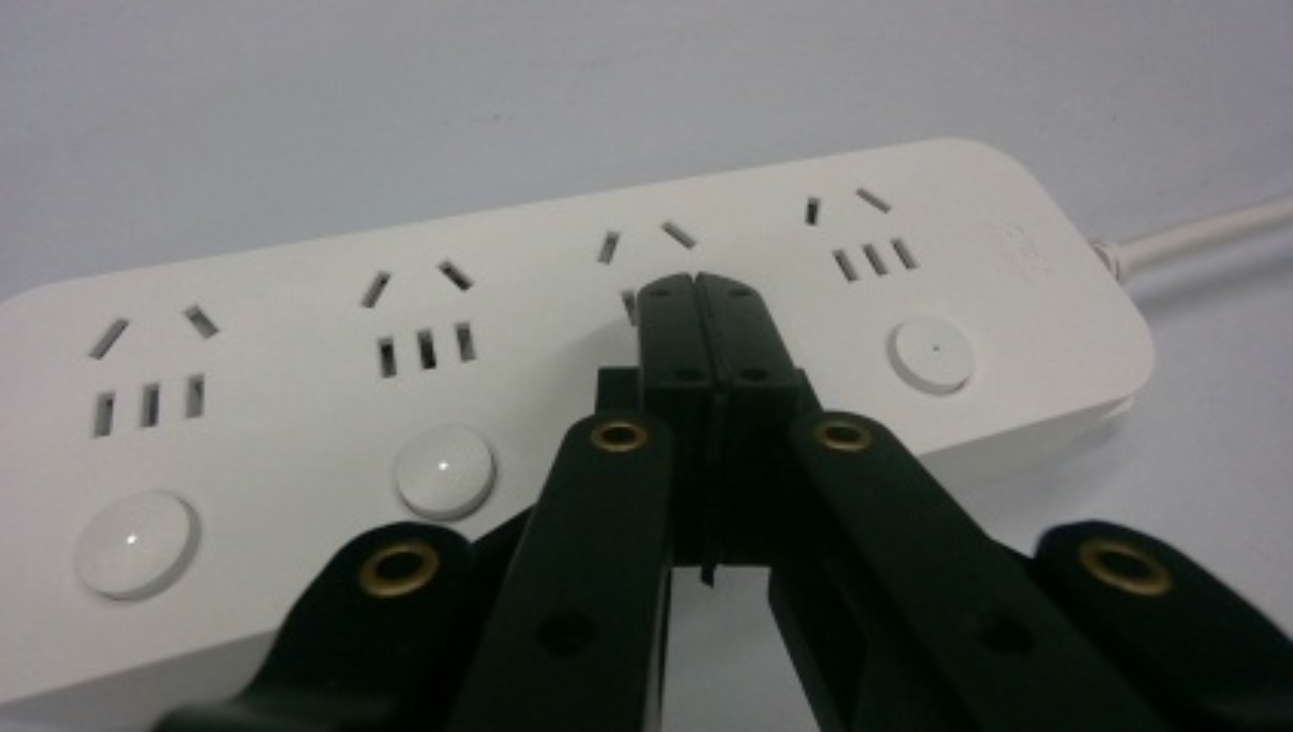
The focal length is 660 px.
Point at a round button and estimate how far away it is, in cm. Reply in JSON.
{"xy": [446, 471], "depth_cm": 9.9}
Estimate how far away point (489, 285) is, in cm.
11.8
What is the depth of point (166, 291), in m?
0.11
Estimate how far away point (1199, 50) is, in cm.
22.3
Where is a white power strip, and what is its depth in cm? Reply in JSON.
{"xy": [501, 379], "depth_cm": 10.9}
